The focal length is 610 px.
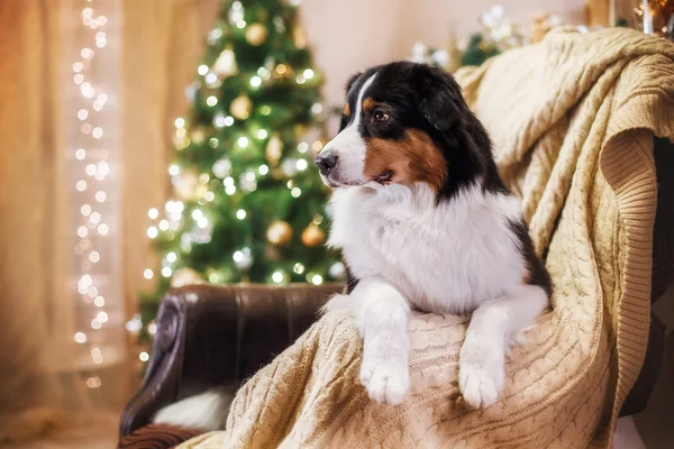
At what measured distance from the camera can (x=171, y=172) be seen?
334cm

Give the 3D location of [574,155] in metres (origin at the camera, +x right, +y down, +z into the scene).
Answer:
(0.65, -0.19, 1.66)

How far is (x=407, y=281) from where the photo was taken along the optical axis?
4.46 ft

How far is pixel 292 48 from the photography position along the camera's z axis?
10.3 feet

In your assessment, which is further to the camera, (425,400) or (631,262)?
(631,262)

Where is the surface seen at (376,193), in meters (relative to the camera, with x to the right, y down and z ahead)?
(0.10, -0.07, 1.45)

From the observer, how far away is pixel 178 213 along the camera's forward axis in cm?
332

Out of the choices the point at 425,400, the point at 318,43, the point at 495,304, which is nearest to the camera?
the point at 425,400

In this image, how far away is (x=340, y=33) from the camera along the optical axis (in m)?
3.89

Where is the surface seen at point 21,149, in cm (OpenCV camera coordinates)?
(-161, -38, 311)

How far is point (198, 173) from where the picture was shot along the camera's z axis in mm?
3252

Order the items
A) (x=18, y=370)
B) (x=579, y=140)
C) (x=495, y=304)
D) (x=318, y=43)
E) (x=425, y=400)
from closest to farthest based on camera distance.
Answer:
(x=425, y=400)
(x=495, y=304)
(x=579, y=140)
(x=18, y=370)
(x=318, y=43)

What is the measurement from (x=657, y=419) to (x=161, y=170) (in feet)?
9.54

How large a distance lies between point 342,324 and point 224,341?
22.9 inches

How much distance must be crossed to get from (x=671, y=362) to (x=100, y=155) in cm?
289

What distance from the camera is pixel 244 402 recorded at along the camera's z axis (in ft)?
4.39

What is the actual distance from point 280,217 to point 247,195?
0.20 meters

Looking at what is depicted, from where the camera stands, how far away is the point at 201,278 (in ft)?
10.3

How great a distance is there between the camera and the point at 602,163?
4.51 ft

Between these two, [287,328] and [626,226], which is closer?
[626,226]

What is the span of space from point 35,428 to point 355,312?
2401 mm

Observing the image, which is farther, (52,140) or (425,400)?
(52,140)

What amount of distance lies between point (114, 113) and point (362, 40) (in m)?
1.61
